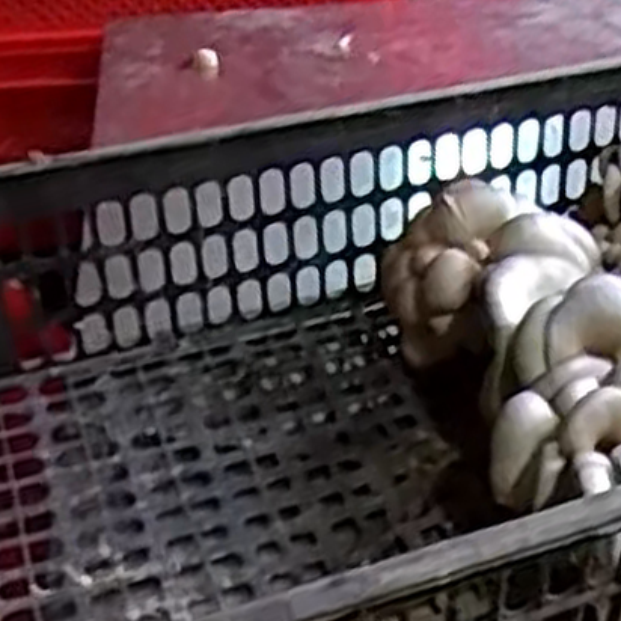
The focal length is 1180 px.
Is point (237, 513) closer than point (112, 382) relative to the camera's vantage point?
Yes

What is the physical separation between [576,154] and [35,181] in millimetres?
387

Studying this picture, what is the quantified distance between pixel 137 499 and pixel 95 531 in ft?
0.11

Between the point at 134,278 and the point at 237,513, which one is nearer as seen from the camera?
the point at 237,513

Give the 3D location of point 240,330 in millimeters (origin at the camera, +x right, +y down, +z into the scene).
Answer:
(-49, 14, 851)

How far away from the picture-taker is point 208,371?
0.83 m

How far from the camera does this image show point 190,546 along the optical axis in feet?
2.30

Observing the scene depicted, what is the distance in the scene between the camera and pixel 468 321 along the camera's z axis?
0.77 meters

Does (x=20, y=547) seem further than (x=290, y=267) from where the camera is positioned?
No

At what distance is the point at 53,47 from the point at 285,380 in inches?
29.72

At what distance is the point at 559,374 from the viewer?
2.223 feet

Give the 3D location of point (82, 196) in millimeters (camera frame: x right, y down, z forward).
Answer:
(-144, -73, 757)

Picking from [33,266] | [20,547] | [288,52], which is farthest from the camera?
[288,52]

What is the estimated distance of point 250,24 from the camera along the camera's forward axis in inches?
49.88

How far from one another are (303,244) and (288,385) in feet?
0.33

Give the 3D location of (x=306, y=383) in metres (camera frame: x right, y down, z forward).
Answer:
(-0.002, 0.049, 0.810)

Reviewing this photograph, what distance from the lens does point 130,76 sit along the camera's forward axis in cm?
120.9

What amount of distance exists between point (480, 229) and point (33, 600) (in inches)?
13.75

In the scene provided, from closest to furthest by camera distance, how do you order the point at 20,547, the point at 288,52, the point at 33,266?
the point at 20,547
the point at 33,266
the point at 288,52

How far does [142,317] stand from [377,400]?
0.572ft

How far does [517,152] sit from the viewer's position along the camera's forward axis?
2.754 feet

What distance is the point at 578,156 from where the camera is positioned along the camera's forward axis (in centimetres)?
85.9

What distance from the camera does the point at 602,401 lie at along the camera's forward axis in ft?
2.08
